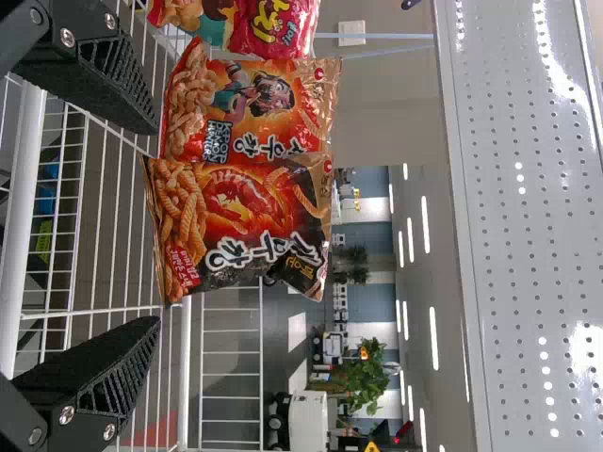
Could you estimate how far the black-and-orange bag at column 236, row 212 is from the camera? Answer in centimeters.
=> 38.1 centimetres
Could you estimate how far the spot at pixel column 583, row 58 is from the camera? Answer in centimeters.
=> 47.2 centimetres
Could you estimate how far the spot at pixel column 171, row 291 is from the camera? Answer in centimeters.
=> 39.8 centimetres
